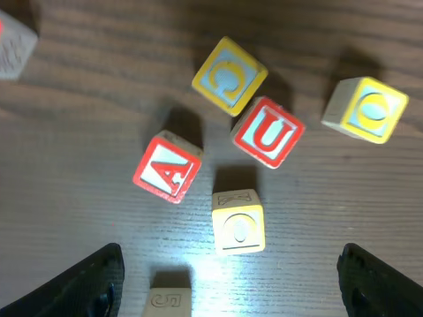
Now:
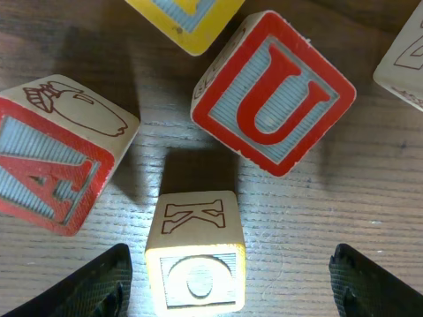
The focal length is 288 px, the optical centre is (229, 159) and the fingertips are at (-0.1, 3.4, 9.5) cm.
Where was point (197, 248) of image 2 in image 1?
[238, 209]
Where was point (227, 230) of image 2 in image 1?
[252, 202]
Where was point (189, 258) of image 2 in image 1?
[234, 215]
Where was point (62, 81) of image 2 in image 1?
[169, 132]
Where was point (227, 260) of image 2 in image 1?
[253, 216]
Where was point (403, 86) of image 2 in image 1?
[331, 123]
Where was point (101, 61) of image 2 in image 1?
[185, 123]
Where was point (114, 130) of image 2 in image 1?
[196, 152]
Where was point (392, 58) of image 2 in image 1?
[327, 111]
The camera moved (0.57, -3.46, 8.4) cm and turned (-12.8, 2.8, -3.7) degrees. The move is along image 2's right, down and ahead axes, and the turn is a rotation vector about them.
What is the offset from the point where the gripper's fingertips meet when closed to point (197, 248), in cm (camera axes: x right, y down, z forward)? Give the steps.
In image 1: (238, 209)
Lens distortion: small
With the camera's turn undone = (238, 209) rotated by (12.8, -2.8, 3.7) degrees = (223, 144)
Shift in y = 144 - 248 = -104 px
Pixels from centre = 144 - 159 = -15 px
Depth = (focal length × move down - pixels from centre × move ahead) / shift = (288 × (-3.46) - (-15) × 8.4) / (-104) = (-996.48 - (-126)) / (-104) = -870.48 / (-104) = 8.4 cm
Right of the camera = (x - centre x) × depth / focal length = (197 - 229) × 8.4 / 288 = -0.9 cm
Down from the camera = (y - centre y) × depth / focal length = (248 - 159) × 8.4 / 288 = 2.6 cm
Offset = (right, down, depth) - fingertips = (-0.9, 2.6, 8.4) - (-0.1, 3.4, 9.5) = (-0.8, -0.8, -1.1) cm
Between the fingers? maybe
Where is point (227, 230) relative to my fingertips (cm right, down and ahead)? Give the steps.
In image 1: (252, 202)
Lens distortion: small
With the camera's turn undone = (252, 202) rotated by (12.8, -2.8, 3.7) degrees = (237, 138)
Shift in y = 138 - 230 = -92 px
Pixels from centre = 138 - 159 = -21 px
Depth = (focal length × move down - pixels from centre × move ahead) / shift = (288 × (-3.46) - (-21) × 8.4) / (-92) = (-996.48 - (-176.4)) / (-92) = -820.08 / (-92) = 8.9 cm
Right of the camera = (x - centre x) × depth / focal length = (227 - 229) × 8.9 / 288 = -0.1 cm
Down from the camera = (y - centre y) × depth / focal length = (230 - 159) × 8.9 / 288 = 2.2 cm
Offset = (right, down, depth) - fingertips = (-0.1, 2.2, 8.9) - (-0.1, 3.4, 9.5) = (0.0, -1.2, -0.6) cm
Between the fingers? maybe
